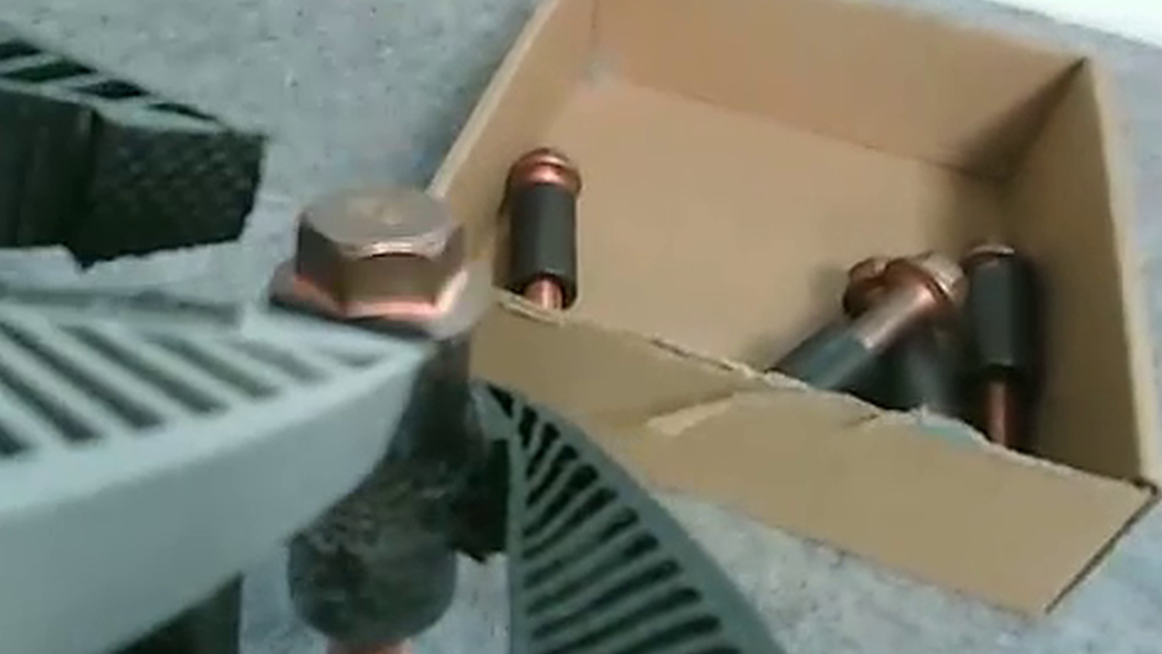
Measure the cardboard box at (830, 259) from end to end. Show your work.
Physical span ~ 15.4 cm
Opposite edges: (462, 133), (1150, 369)
Apparent span = sqrt((1150 - 462)**2 + (369 - 133)**2) = 727 px
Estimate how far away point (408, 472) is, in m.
0.105
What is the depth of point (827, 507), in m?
0.240
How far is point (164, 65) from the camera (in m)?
0.371
